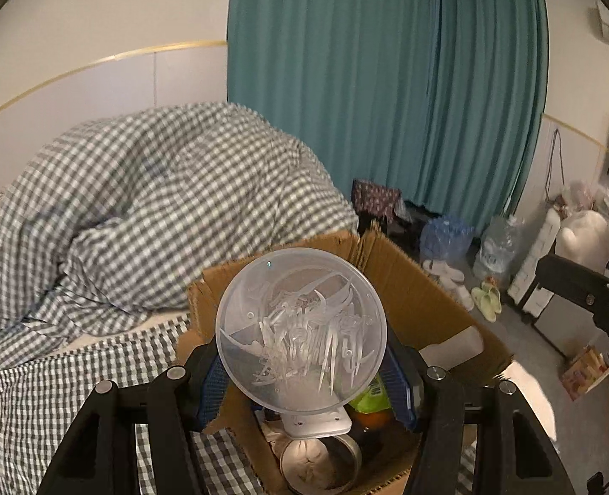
Give an estimate of the distance between the surface at (99, 227) and the surface at (123, 91). Answer in millimeters. Roughly is fine.
Answer: 907
Give an estimate of the distance between the surface at (335, 37) and the surface at (194, 260). Answer in millimeters. Roughly is fine.
Answer: 1508
Give an estimate of the distance between the surface at (146, 259) and the surface at (125, 204). Answer in millimeters. Roughly is fine.
Answer: 101
Tell me which of the surface at (146, 259) and the surface at (335, 37) is more distant from the lens.
Answer: surface at (335, 37)
Which is closer to where the photo was taken from, the surface at (194, 260) or the surface at (213, 382)?
Answer: surface at (213, 382)
Which sits further from the lens, the surface at (125, 204) or the surface at (123, 91)?
Answer: surface at (123, 91)
Find the depth of the surface at (99, 227). Answer in millimeters. Roughly is fine.
Answer: 309
